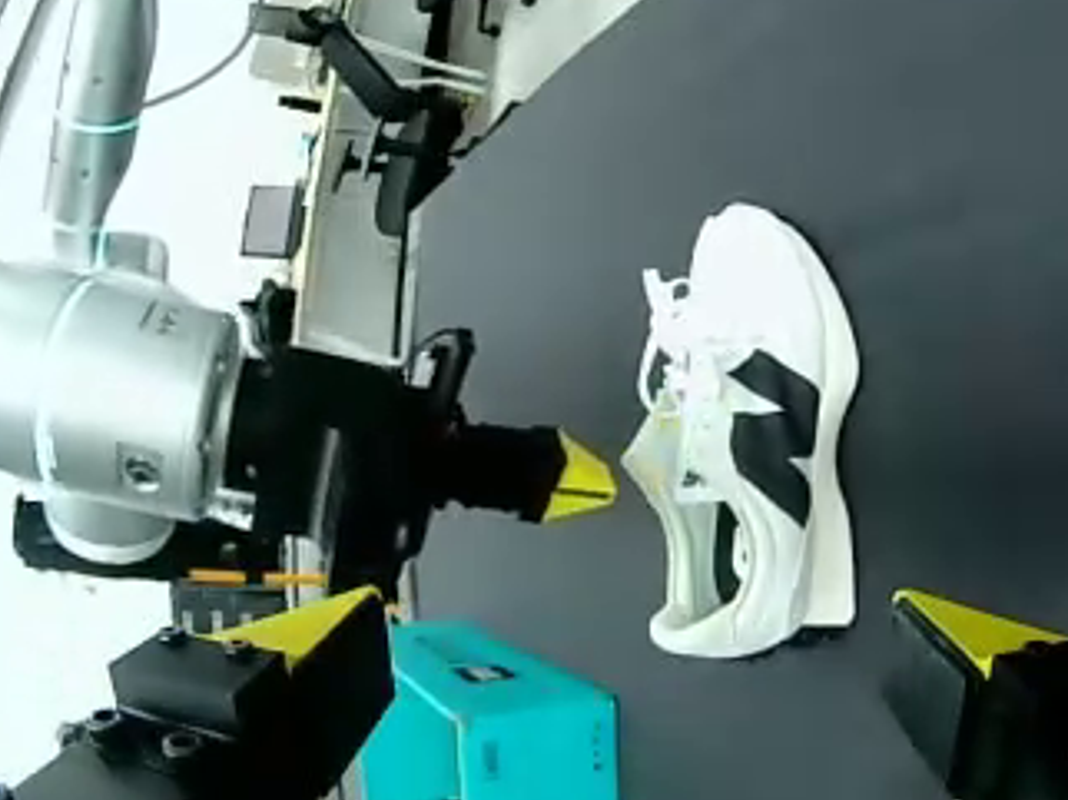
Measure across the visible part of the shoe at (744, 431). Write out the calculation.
True size ≈ 12.1 cm
Edges: (642, 430), (837, 433)
Size in the image = √((837 − 642)² + (433 − 430)²) = 195 px
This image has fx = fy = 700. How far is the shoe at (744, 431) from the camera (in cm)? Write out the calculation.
Distance from the camera = focal length × true size / size in the image = 700 × 12.1 / 195 = 43.4 cm
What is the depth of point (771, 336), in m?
0.421
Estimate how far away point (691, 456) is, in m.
0.402
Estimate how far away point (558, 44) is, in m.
2.595
